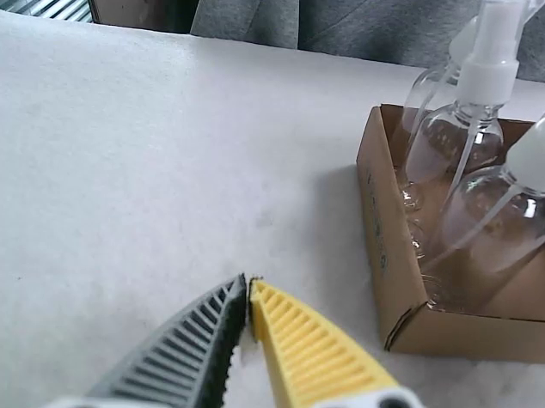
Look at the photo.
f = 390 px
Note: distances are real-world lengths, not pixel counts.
Input: Quick check: how far is the spot at column 209, row 313 from the spot at column 275, row 332?
Output: Around 20 mm.
Input: Quick check: how far is the spot at column 107, row 138 from the spot at column 128, row 307?
Output: Around 147 mm.
Input: Quick check: how far is the spot at column 132, row 213 from the spot at column 368, row 52?
Output: Around 322 mm.
Input: Which one is deeper in the image, the spot at column 132, row 213 or the spot at column 275, row 332?
Output: the spot at column 132, row 213
Input: If I'm looking through this camera, how far away is the spot at column 107, row 138?
Output: The depth is 299 mm.
Input: does the spot at column 209, row 313 exceed 46 mm in distance from the camera
Write 1 for yes and 0 for no.
Output: 1
Input: Depth of the spot at column 368, row 52 from the viewer?
Output: 435 mm, roughly.
